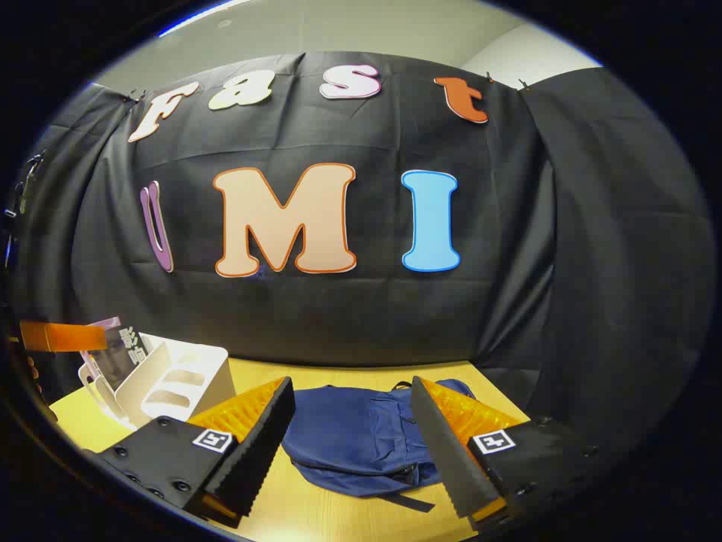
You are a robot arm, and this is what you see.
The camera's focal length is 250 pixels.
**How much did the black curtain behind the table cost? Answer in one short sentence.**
I can't tell the curtain's price from a photo.

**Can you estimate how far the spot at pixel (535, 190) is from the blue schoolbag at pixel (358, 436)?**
87.6 centimeters

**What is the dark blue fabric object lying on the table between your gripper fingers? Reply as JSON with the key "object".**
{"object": "backpack"}

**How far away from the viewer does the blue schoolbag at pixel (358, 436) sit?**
28.5 centimeters

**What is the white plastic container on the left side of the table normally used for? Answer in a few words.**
Holding and organizing items

